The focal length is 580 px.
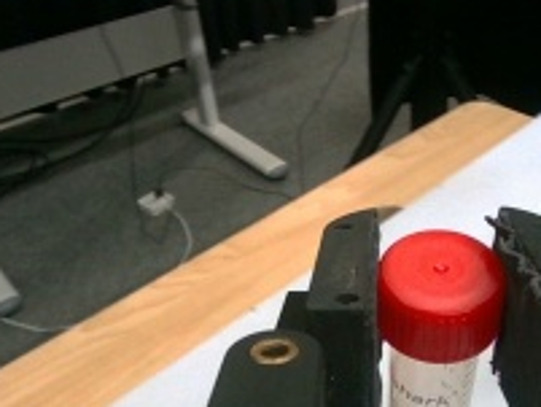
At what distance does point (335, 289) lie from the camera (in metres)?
0.078

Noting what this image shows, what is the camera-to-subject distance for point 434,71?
1.530 meters

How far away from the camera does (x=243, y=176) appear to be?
167.9cm

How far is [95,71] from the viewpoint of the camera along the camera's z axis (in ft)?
5.378

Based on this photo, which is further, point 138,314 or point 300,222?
point 300,222

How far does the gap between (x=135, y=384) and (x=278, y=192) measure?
122.8cm

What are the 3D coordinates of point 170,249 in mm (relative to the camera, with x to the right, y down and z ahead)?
(-230, 111, 1456)

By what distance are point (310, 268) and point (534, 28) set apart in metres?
0.980

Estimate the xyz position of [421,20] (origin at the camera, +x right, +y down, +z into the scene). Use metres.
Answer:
(0.369, -0.448, 1.410)

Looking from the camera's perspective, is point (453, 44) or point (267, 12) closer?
point (453, 44)

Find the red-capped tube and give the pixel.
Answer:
(431, 389)

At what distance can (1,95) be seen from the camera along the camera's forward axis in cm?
155.1

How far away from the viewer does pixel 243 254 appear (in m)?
0.472

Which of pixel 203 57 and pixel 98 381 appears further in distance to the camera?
pixel 203 57

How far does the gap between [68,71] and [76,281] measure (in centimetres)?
54.8

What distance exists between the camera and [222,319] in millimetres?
418

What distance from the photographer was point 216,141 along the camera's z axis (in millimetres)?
1796

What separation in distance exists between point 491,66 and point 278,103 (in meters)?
0.843
